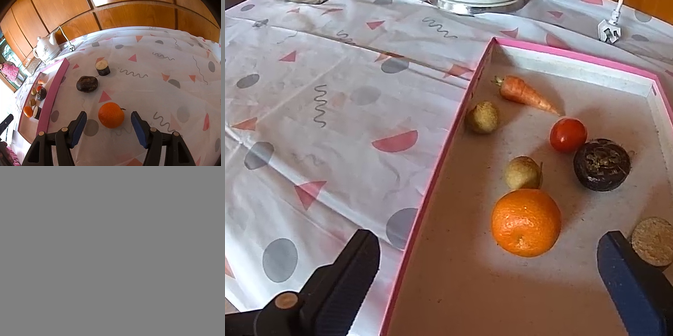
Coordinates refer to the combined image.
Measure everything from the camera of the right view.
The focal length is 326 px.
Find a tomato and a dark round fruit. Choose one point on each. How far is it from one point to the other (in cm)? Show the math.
Tomato: at (567, 134), depth ≈ 24.2 cm
Dark round fruit: at (602, 164), depth ≈ 22.2 cm
Offset in the image plane ≈ 3.0 cm
Depth offset = 24.2 - 22.2 = 2.0 cm
Total distance = √(offset in the image plane² + depth offset²) = √(3.0² + 2.0²) = 3.6 cm
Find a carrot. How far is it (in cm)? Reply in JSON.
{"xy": [528, 95], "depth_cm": 28.6}
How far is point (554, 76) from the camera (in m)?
0.33
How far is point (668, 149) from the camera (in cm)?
25.9
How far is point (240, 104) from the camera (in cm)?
26.8
